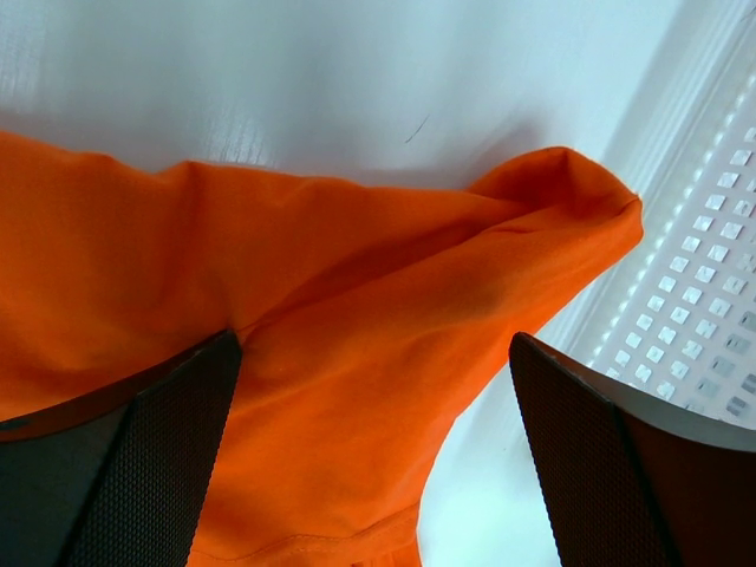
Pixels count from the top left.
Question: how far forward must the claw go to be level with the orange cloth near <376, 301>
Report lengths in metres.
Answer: Roughly 0.006 m

